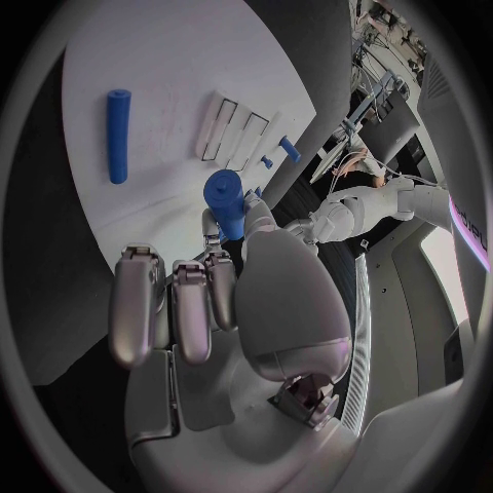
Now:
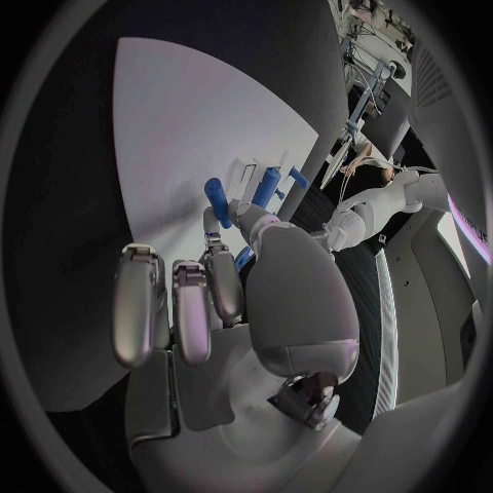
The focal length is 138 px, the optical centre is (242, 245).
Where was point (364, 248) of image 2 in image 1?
[345, 248]
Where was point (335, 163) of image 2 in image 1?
[327, 160]
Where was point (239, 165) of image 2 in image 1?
[217, 100]
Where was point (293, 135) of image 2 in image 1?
[288, 96]
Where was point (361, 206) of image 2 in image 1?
[351, 201]
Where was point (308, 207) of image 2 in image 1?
[295, 198]
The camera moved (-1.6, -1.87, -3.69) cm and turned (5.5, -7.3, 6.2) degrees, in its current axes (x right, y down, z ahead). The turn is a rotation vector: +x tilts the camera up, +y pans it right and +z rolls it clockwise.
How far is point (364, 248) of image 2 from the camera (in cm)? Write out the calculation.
In image 1: (345, 248)
Lens distortion: too large to triangulate
Depth by eye ≈ 210.0 cm
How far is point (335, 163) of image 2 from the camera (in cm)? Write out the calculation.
In image 1: (327, 160)
Lens distortion: too large to triangulate
Depth by eye ≈ 124.0 cm
